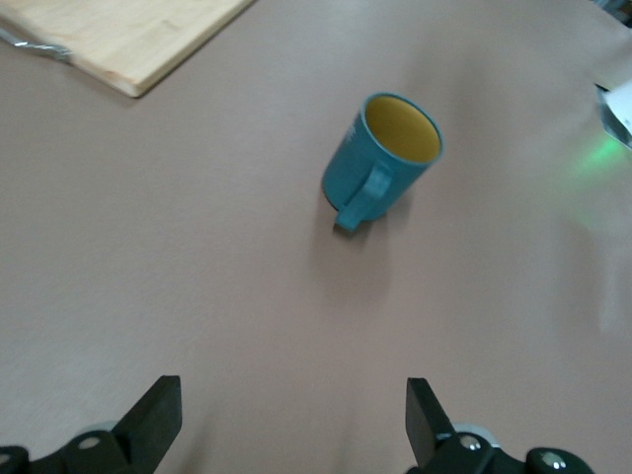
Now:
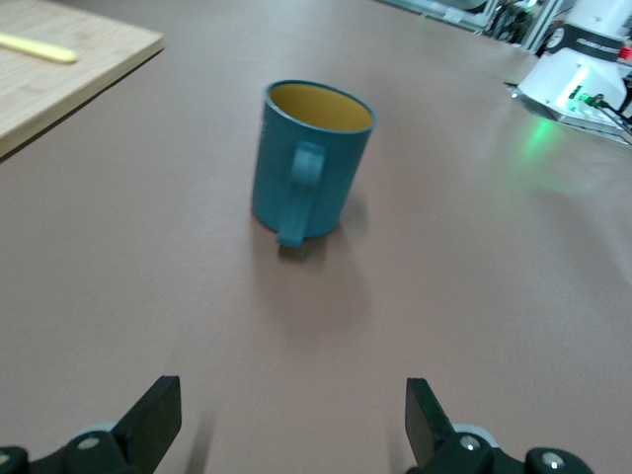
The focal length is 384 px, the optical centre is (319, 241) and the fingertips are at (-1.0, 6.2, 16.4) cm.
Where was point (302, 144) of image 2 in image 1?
[379, 163]
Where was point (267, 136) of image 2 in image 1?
[352, 141]
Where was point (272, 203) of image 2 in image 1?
[340, 190]
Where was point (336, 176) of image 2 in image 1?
[396, 188]
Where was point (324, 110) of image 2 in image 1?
[403, 133]
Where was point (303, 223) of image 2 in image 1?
[360, 217]
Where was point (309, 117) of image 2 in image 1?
[390, 139]
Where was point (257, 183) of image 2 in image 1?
[332, 168]
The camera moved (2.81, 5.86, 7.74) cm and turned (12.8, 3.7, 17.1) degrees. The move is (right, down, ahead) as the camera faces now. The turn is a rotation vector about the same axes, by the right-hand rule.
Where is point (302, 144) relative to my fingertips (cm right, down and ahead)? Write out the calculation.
Match in image 1: (379, 163)
Lens distortion: small
With the camera's turn undone = (379, 163) rotated by (-12.8, -3.7, -17.1) degrees = (341, 239)
Parallax in y = 239 - 144 = 95 px
Pixels from centre = 239 - 241 = -2 px
Depth = (focal length · move down - pixels from centre · move ahead) / parallax = (384 · 5.86 - (-2) · 7.74) / 95 = (2250.24 - (-15.48)) / 95 = 2265.72 / 95 = 23.8 cm
Right of the camera = (x - centre x) · depth / focal length = (302 - 319) · 23.8 / 384 = -1.1 cm
Down from the camera = (y - centre y) · depth / focal length = (144 - 241) · 23.8 / 384 = -6.0 cm
Offset = (right, down, depth) - fingertips = (-1.1, -6.0, 23.8) - (-1.0, 6.2, 16.4) = (-0.1, -12.2, 7.4) cm
Is that point where the fingertips would close? no
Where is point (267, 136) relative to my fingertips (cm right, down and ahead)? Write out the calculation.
Match in image 1: (352, 141)
Lens distortion: small
With the camera's turn undone = (352, 141) rotated by (-12.8, -3.7, -17.1) degrees = (309, 226)
Parallax in y = 226 - 136 = 90 px
Pixels from centre = 226 - 241 = -15 px
Depth = (focal length · move down - pixels from centre · move ahead) / parallax = (384 · 5.86 - (-15) · 7.74) / 90 = (2250.24 - (-116.1)) / 90 = 2366.34 / 90 = 26.3 cm
Right of the camera = (x - centre x) · depth / focal length = (267 - 319) · 26.3 / 384 = -3.6 cm
Down from the camera = (y - centre y) · depth / focal length = (136 - 241) · 26.3 / 384 = -7.2 cm
Offset = (right, down, depth) - fingertips = (-3.6, -7.2, 26.3) - (-1.0, 6.2, 16.4) = (-2.6, -13.4, 9.9) cm
Is that point where the fingertips would close? no
